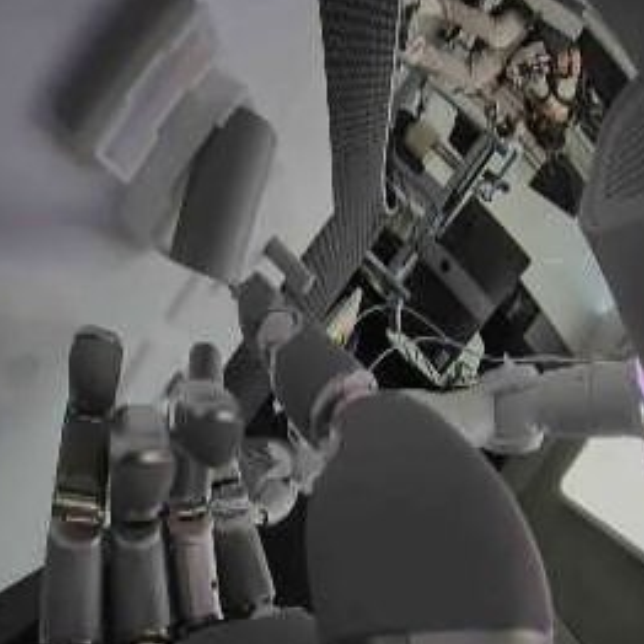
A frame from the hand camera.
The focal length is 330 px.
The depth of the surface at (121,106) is 9 cm.
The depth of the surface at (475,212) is 125 cm.
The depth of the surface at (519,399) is 50 cm.
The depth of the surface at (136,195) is 13 cm.
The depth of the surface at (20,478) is 13 cm.
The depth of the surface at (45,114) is 8 cm.
